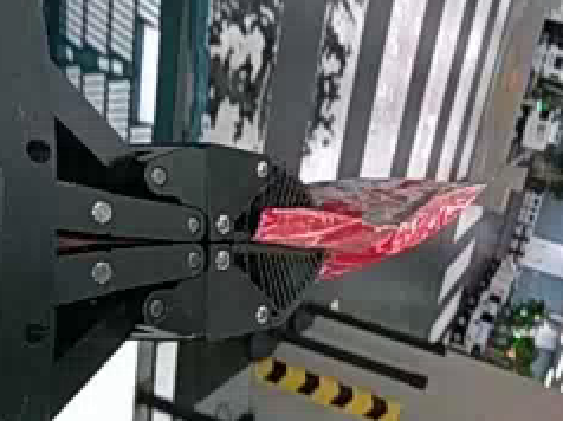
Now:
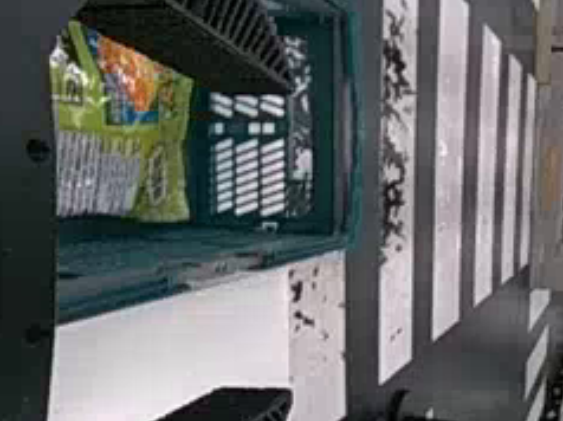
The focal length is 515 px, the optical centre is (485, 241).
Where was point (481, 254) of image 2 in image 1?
[416, 159]
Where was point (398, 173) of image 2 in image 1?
[337, 66]
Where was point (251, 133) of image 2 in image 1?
[101, 66]
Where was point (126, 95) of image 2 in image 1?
out of view
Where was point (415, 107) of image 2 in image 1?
out of view
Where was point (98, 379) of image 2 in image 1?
out of view
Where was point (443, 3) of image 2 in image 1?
out of view
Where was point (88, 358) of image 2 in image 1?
out of view
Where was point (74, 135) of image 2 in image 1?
out of view
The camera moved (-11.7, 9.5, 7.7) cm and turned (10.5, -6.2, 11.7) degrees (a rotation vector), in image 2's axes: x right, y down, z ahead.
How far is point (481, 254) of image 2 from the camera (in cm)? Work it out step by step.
In image 1: (416, 159)
Lens distortion: small
Without the rotation = (416, 159) rotated by (-10.5, 6.2, -11.7) degrees = (467, 264)
Shift in x = 467 - 481 = -14 px
Pixels from centre = 467 - 485 = -18 px
Depth = (focal length * move right - pixels from centre * move ahead) / shift = (515 * (-11.7) - (-18) * 7.7) / (-14) = (-6025.5 - (-138.6)) / (-14) = -5886.9 / (-14) = 420.5 cm
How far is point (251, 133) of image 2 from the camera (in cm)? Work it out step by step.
In image 1: (101, 66)
Lens distortion: small
Without the rotation = (101, 66) rotated by (-10.5, 6.2, -11.7) degrees = (176, 241)
Shift in y = 241 - 133 = 108 px
Pixels from centre = 241 - 241 = 0 px
Depth = (focal length * move down - pixels from centre * move ahead) / shift = (515 * 9.5 - 0 * 7.7) / 108 = (4892.5 - 0) / 108 = 4892.5 / 108 = 45.3 cm
